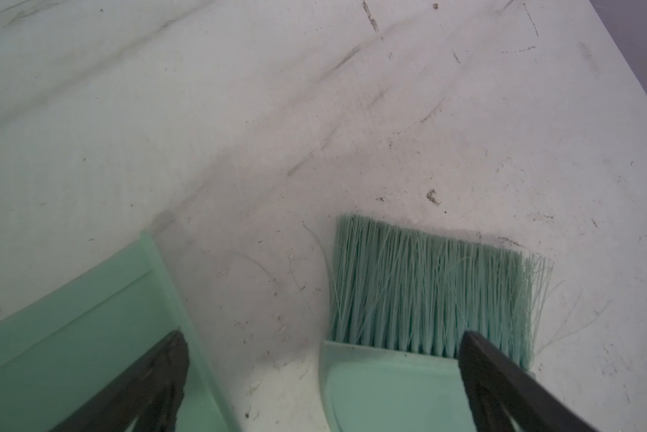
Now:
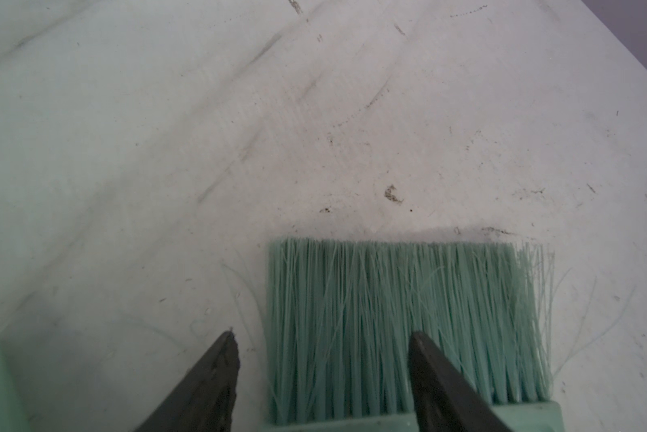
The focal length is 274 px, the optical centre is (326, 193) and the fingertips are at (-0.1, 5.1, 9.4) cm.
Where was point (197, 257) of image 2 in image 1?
[285, 216]
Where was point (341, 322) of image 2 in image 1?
[387, 284]
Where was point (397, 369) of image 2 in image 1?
[422, 324]
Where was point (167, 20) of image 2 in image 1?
[272, 21]
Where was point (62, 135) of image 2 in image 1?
[194, 105]
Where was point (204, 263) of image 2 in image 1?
[290, 221]
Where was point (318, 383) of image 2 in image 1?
[366, 321]
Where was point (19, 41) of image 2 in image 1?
[164, 23]
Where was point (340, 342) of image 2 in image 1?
[385, 297]
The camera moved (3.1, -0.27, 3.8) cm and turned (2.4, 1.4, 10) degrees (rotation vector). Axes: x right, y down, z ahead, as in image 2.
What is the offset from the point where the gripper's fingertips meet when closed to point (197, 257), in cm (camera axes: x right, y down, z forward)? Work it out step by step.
In image 1: (285, 216)
Lens distortion: small
Without the rotation = (285, 216) rotated by (-2.4, -1.4, -10) degrees = (284, 235)
Shift in x = 284 − 197 = 87 px
Pixels from centre = 284 − 326 = -42 px
Depth = (focal length × move right − pixels from centre × move ahead) ÷ shift = (274 × 3.1 − (-42) × 3.8) ÷ 87 = (849.4 − (-159.6)) ÷ 87 = 1009 ÷ 87 = 11.6 cm
Right of the camera = (x − centre x) × depth ÷ focal length = (197 − 326) × 11.6 ÷ 274 = -5.5 cm
Down from the camera = (y − centre y) × depth ÷ focal length = (257 − 193) × 11.6 ÷ 274 = 2.7 cm
From the fingertips = (right, down, depth) − fingertips = (-5.5, 2.7, 11.6) − (-0.1, 5.1, 9.4) = (-5.4, -2.4, 2.2) cm
Is that point where the fingertips would close? no
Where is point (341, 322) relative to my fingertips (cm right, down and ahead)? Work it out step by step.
In image 1: (387, 284)
Lens distortion: small
Without the rotation = (387, 284) rotated by (-2.4, -1.4, -10) degrees = (397, 285)
Shift in x = 397 − 341 = 56 px
Pixels from centre = 397 − 326 = 71 px
Depth = (focal length × move right − pixels from centre × move ahead) ÷ shift = (274 × 3.1 − 71 × 3.8) ÷ 56 = (849.4 − 269.8) ÷ 56 = 579.6 ÷ 56 = 10.3 cm
Right of the camera ≈ 0.6 cm
Down from the camera ≈ 4.6 cm
From the fingertips = (right, down, depth) − fingertips = (0.6, 4.6, 10.3) − (-0.1, 5.1, 9.4) = (0.7, -0.5, 0.9) cm
Is that point where the fingertips would close? maybe
